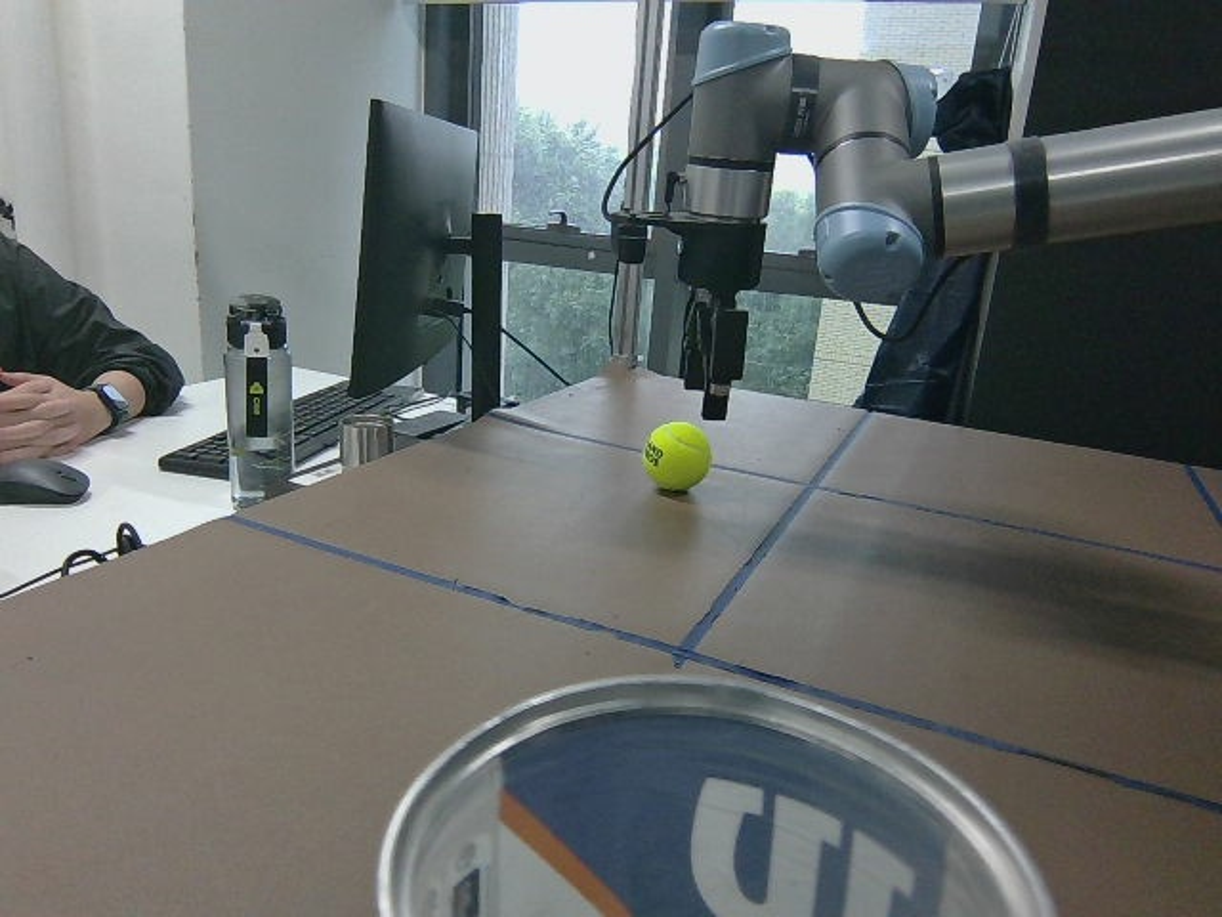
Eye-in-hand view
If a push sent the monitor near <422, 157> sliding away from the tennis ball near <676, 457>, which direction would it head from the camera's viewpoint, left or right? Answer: left
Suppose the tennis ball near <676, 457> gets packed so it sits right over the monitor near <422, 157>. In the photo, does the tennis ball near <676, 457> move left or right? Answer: left
